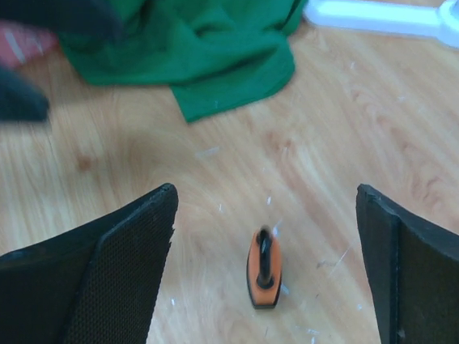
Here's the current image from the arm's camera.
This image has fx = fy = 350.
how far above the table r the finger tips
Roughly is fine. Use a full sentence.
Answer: The fingertips are 5 inches off the table.
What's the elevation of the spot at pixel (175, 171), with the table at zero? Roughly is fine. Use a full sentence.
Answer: Measured up from the table, the spot at pixel (175, 171) is at 0 inches.
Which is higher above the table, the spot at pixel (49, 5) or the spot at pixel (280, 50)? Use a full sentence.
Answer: The one that's higher is the spot at pixel (49, 5).
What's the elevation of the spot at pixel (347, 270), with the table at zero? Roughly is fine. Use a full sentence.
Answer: The spot at pixel (347, 270) is 0 inches above the table.
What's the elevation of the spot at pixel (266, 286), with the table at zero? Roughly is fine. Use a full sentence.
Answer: The spot at pixel (266, 286) is 2 inches above the table.
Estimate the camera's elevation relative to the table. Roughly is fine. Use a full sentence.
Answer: The lens's height over the table is 11 inches.
